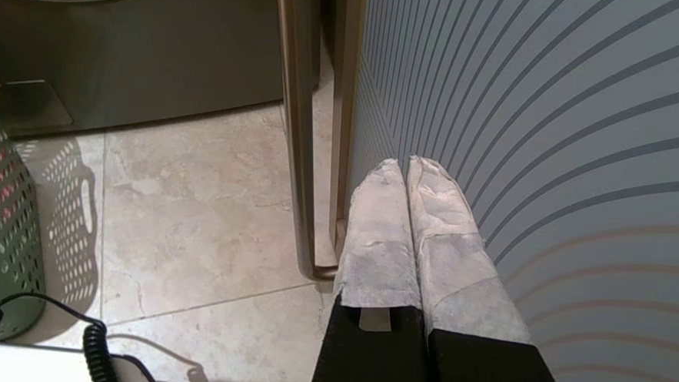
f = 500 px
i need the depth for the point at (638, 279)
[cm] Leave out the unit.
18.2
At what distance from the camera does the striped sliding panel located at (638, 108) appear, in cm? Leave out the unit.
16.5
camera to the point at (609, 339) distance pls
[cm] Leave out the unit.
20.6
Where along the depth axis is the point at (286, 317), counting from the camera, in cm? Leave out the unit.
76.2
Which one's nearer, the point at (366, 145) or the point at (262, 156)?
point at (366, 145)
Does the point at (432, 1) lie farther from the camera than the point at (210, 161)? Yes or no?
no
What's the distance between the striped sliding panel located at (638, 108) and the point at (609, 339), in cm? Leave out the unit.
10.2
Measure the straight-line distance from the point at (286, 317) to the point at (262, 156). [cm] Leave out the unit.
31.1
